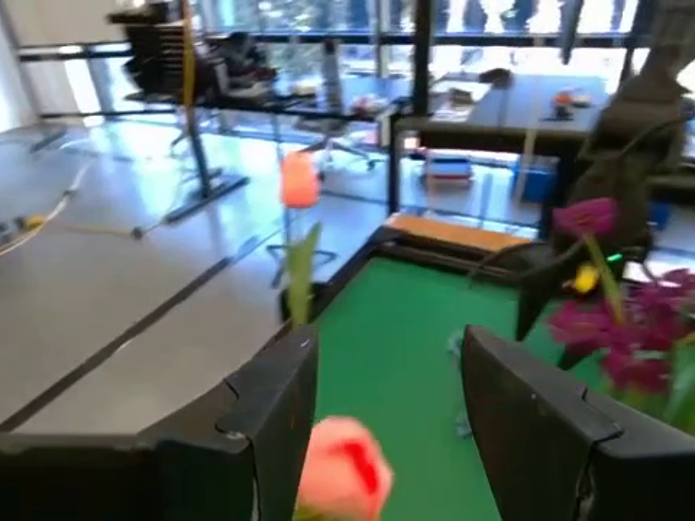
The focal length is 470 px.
The 3D distance between the point at (181,434) and the point at (70,319) comes to 2.42 m.
In this photo, of the point at (70,319) and the point at (394,198), the more distant one is the point at (394,198).
The point at (181,434) appears at a camera distance of 0.06 m.
In the real scene, the point at (684,269) and the point at (394,198) are separated by 2.28 m, point to point.
The distance from the camera to the point at (684,269) is 0.29 m.
A straight line from the point at (83,184) to the point at (245,265) would be 1.84 m long.
The point at (245,265) is at a depth of 2.46 m.
